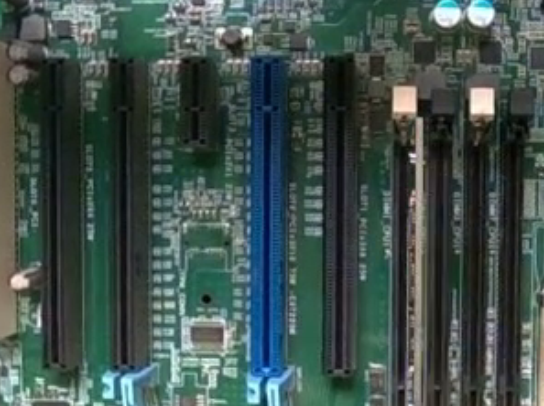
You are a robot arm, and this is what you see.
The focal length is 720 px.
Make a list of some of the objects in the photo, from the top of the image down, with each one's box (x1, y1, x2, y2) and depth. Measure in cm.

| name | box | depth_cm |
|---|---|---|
| black expansion slot | [322, 55, 359, 379] | 20.3 |
| blue expansion slot | [247, 57, 288, 406] | 20.2 |
| black expansion slot | [178, 57, 223, 154] | 20.3 |
| black expansion slot | [108, 59, 150, 369] | 20.4 |
| black expansion slot | [40, 60, 84, 371] | 20.8 |

